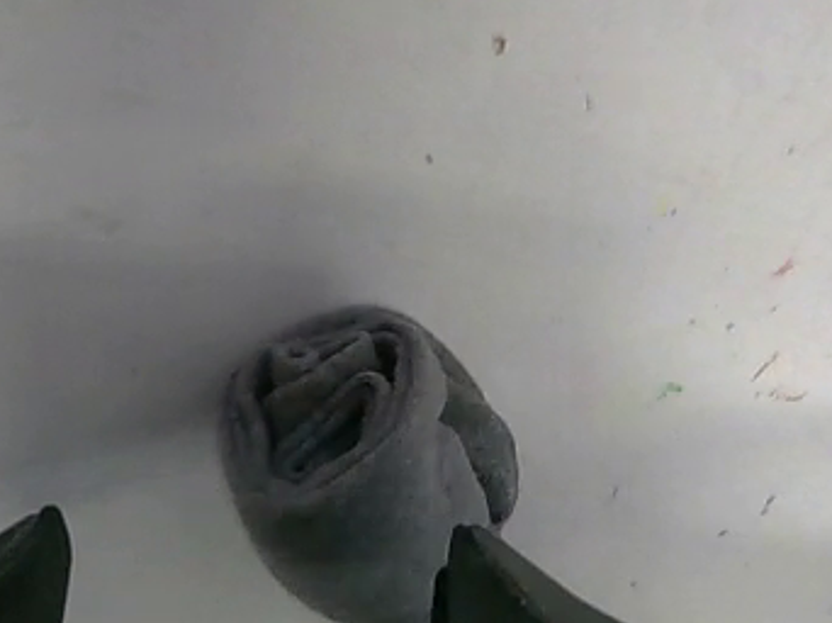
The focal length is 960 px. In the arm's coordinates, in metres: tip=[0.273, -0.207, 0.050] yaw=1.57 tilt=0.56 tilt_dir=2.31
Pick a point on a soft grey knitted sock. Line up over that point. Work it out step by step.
Soft grey knitted sock: at (363, 446)
Where the gripper would land: (170, 418)
Error right in the image ≈ 0.024 m
Error up in the image ≈ 0.007 m, ignoring height (the point only appears below the landing spot because of the viewpoint)
Image right, in the arm's axes = (cos(yaw), sin(yaw)) = (cos(1.57), sin(1.57)) = (0.001, 1.000)
Image up, in the arm's axes = (-sin(yaw), cos(yaw)) = (-1.000, 0.001)
Move = error right × image right + error up × image up = 0.024 × (0.001, 1.000) + 0.007 × (-1.000, 0.001) = (-0.007, 0.024) m
Target = tip + move = (0.273, -0.207) + (-0.007, 0.024) = (0.266, -0.183) m
Length of the move = √((-0.007)² + 0.024²) = 0.025 m
Lined up before moving (within 0.02 m)? 0.025 ≥ 0.02, so no
